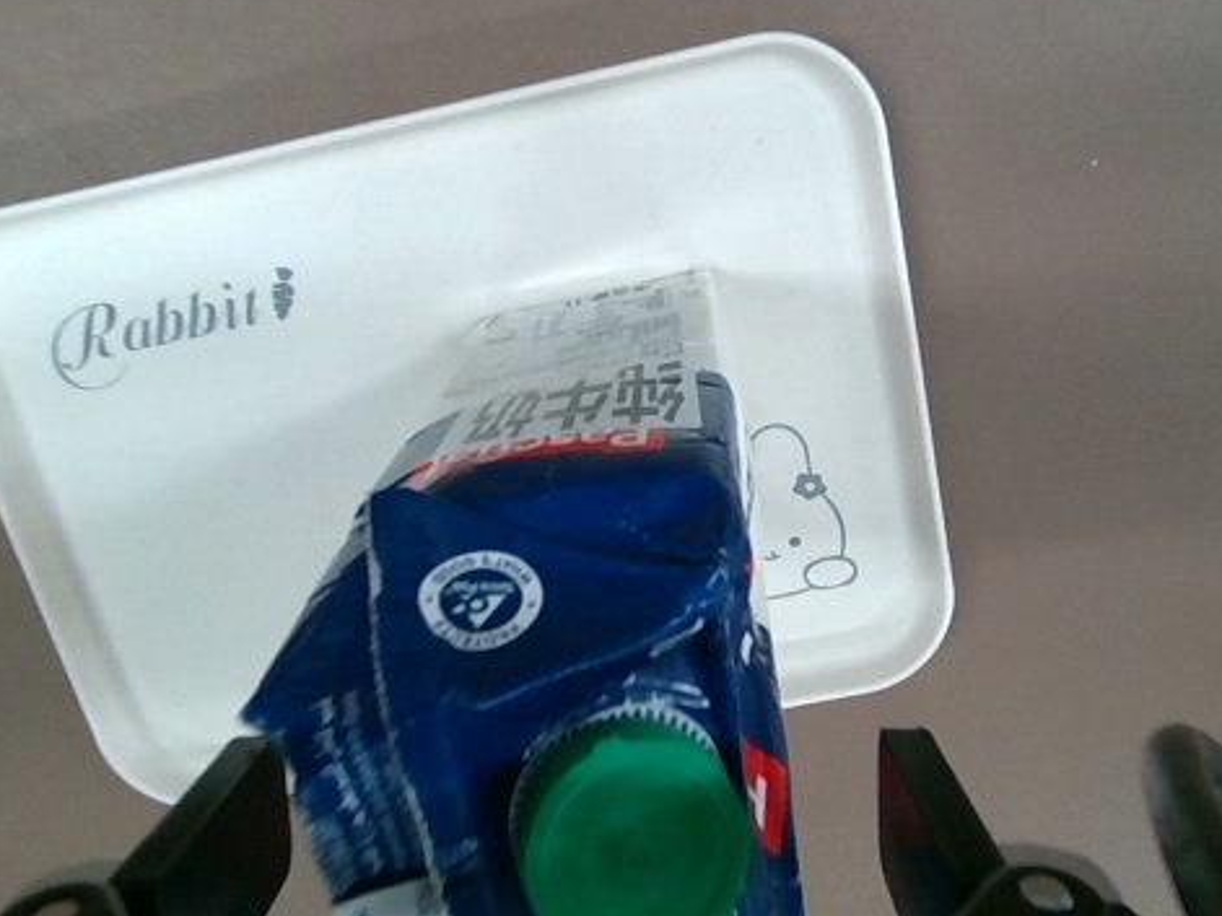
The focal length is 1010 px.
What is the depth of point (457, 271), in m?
0.313
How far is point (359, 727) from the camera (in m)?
0.131
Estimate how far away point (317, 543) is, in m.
0.339
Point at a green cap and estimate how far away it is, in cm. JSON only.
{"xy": [629, 826], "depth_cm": 12.6}
